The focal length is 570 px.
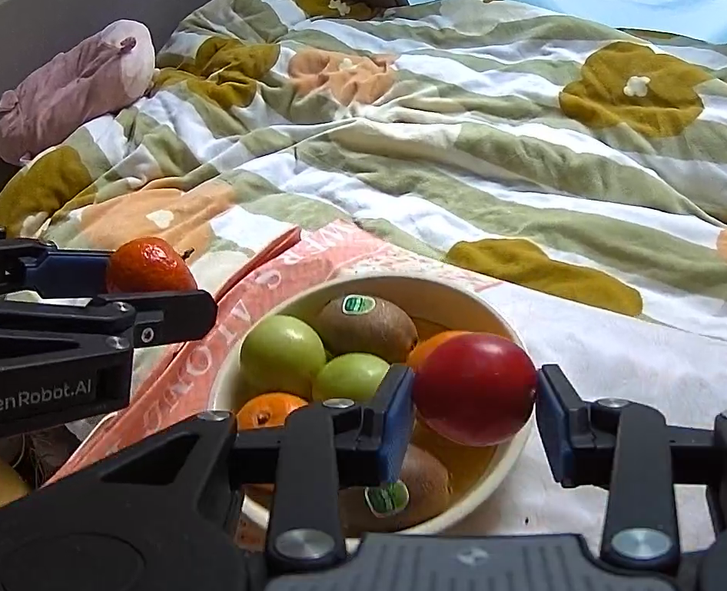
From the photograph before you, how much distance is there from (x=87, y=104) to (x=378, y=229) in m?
0.671

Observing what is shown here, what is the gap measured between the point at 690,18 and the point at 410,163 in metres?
0.912

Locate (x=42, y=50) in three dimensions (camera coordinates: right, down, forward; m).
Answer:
(-0.736, -0.505, 1.040)

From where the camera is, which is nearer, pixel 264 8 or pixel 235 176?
pixel 235 176

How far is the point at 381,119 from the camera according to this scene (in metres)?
0.971

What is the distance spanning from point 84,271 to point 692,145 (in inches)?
31.30

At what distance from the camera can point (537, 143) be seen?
32.06 inches

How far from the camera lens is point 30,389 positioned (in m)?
0.118

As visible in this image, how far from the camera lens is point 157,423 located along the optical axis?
0.390 meters

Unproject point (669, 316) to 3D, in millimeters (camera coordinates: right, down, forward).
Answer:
(331, 28, 563)

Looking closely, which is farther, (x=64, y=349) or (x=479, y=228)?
(x=479, y=228)

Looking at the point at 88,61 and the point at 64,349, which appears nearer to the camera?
the point at 64,349

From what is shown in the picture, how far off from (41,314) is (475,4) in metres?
1.313

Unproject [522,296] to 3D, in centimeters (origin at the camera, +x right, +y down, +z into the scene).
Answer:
(12.0, 0.1, 42.3)

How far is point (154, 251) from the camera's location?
204 millimetres

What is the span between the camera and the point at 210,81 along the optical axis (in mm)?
1091

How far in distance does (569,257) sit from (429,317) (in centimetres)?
35.1

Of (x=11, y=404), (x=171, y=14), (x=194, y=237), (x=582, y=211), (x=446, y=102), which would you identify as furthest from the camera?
(x=171, y=14)

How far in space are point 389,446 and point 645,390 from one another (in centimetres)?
27.7

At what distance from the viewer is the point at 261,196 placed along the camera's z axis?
0.937 meters

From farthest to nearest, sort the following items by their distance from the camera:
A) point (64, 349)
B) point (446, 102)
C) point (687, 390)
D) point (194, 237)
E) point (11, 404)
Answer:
1. point (446, 102)
2. point (194, 237)
3. point (687, 390)
4. point (64, 349)
5. point (11, 404)

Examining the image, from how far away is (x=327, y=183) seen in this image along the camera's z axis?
3.018 feet

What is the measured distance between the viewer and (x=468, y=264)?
706 millimetres
